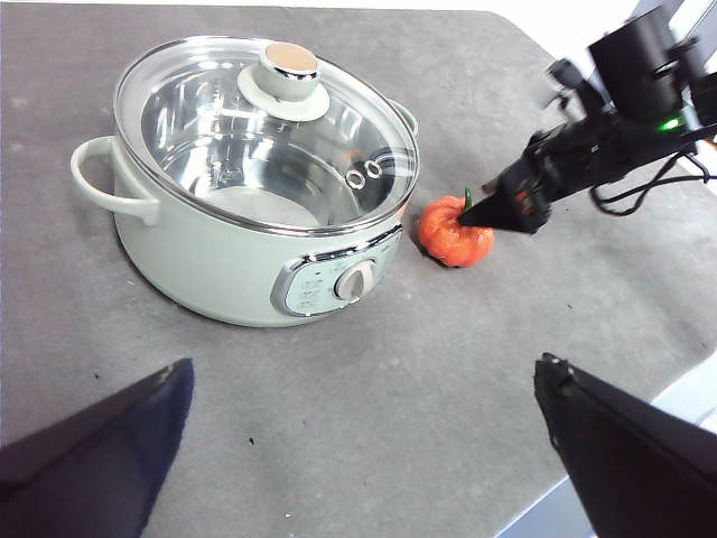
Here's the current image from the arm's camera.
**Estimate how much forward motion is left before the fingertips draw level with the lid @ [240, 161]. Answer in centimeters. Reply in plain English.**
In the pointing direction, the distance still to close between the jaws and the lid @ [240, 161] is 40.2 cm.

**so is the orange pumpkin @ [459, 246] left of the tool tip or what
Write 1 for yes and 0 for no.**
0

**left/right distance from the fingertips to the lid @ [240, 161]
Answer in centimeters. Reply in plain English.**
Laterally, the lid @ [240, 161] lies away from the gripper tips by 12.7 cm left.

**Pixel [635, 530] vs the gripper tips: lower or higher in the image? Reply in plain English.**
Pixel [635, 530] is lower in the image.

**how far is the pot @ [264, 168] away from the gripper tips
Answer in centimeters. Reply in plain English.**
Straight-line range from the fingertips to the pot @ [264, 168]: 42.3 cm.

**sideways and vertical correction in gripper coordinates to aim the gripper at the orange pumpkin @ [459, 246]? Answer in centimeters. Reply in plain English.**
Aligning the claw with the orange pumpkin @ [459, 246] in the gripper's frame takes 9.9 cm right and 9.3 cm down.

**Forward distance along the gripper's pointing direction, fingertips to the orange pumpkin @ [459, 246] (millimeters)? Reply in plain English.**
Along where the gripper points, the separation between its tips and the orange pumpkin @ [459, 246] is 399 mm.

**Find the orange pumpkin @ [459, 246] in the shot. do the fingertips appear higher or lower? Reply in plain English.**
The fingertips are lower in the shot.

